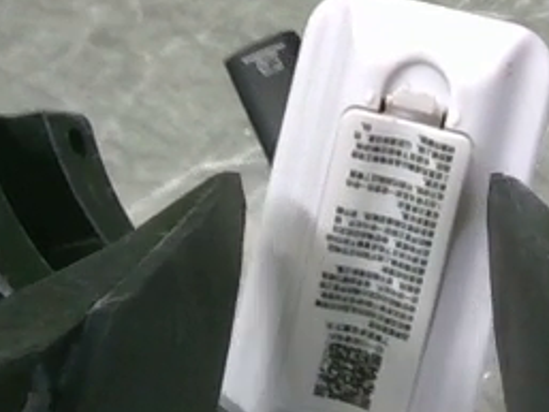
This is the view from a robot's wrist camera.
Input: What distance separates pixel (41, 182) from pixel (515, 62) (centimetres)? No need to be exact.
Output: 11 cm
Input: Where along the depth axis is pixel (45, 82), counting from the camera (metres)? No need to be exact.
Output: 0.45 m
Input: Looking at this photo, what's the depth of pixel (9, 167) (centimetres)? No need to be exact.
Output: 20 cm
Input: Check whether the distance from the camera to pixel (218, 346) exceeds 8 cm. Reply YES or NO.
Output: YES
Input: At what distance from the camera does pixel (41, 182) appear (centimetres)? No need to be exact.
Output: 20 cm
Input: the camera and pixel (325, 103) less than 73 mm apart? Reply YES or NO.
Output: NO
